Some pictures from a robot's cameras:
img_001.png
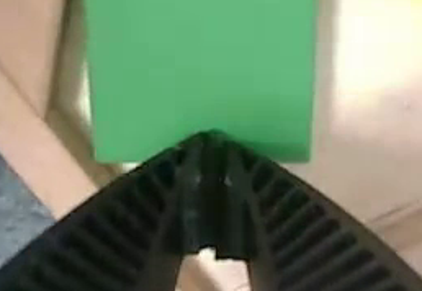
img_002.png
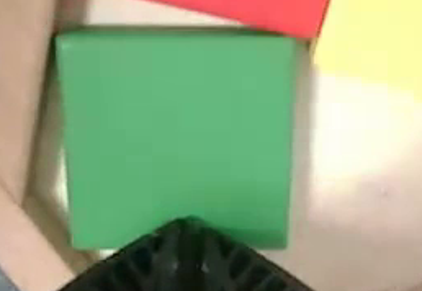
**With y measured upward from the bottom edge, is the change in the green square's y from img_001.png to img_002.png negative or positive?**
negative

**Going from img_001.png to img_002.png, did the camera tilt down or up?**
up

